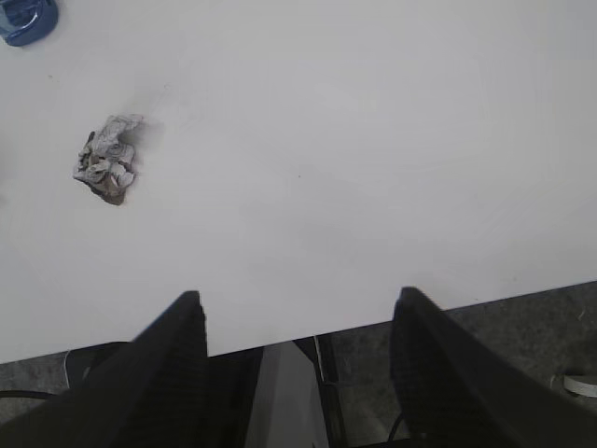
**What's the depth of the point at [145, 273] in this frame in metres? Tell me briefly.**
I'd say 0.330 meters.

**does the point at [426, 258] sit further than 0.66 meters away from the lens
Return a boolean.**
False

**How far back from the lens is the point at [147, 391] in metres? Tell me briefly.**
That's 0.077 meters.

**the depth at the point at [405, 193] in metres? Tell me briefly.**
The depth is 0.320 meters.

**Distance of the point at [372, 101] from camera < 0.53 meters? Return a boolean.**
True

